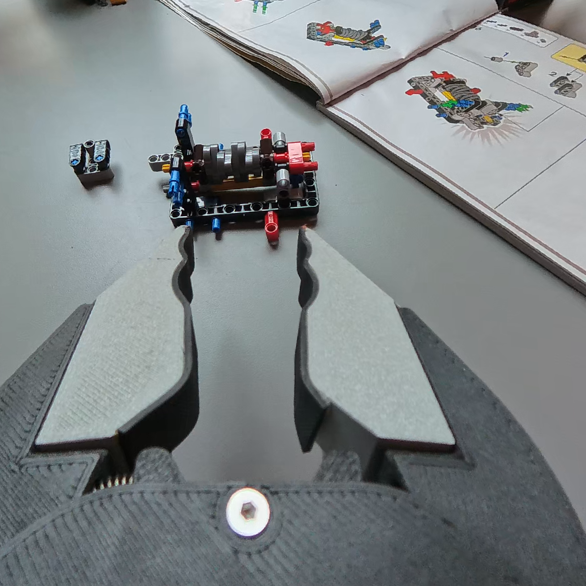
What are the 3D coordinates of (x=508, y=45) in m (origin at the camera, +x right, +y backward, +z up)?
(0.163, -0.288, 0.193)

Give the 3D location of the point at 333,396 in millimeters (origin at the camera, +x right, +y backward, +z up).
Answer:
(7, -73, -20)

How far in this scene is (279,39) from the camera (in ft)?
0.94

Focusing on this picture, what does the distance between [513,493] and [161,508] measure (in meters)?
0.05

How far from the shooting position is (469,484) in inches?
2.51

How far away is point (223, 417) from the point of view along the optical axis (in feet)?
0.53

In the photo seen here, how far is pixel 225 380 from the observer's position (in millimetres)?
168

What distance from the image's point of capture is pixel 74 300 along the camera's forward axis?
7.20 inches

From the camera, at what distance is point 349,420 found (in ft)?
0.23

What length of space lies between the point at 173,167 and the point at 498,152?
0.645 feet

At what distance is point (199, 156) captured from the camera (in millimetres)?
199

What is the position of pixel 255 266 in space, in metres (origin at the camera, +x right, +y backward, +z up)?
(-0.022, -0.197, 0.015)

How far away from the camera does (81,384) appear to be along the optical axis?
0.225 feet

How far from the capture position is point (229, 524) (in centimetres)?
5.1
